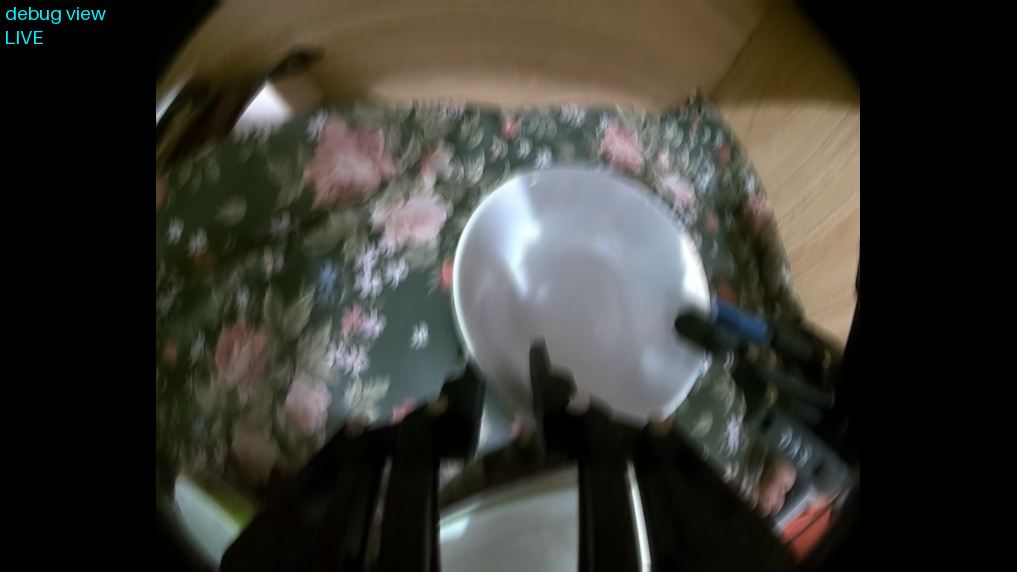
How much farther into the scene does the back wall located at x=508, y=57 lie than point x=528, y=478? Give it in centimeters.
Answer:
4.4 centimetres
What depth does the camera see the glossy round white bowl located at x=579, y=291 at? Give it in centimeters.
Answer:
15.9 centimetres
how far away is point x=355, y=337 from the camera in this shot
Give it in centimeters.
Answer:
13.3 centimetres
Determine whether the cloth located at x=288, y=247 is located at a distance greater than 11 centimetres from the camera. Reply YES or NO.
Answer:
YES
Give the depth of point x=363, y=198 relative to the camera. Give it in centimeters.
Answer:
15.9 centimetres
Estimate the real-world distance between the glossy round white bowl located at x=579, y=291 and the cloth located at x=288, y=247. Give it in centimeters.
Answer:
19.7 centimetres
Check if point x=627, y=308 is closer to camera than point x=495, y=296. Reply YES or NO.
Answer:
NO
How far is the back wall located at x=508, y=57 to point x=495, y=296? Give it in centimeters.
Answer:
19.3 centimetres
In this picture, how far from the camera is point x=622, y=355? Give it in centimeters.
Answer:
14.6 centimetres
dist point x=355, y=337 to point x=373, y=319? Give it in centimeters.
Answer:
1.5 centimetres
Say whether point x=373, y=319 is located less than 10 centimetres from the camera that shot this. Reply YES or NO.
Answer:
NO
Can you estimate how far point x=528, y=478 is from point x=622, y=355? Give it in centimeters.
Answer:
8.9 centimetres
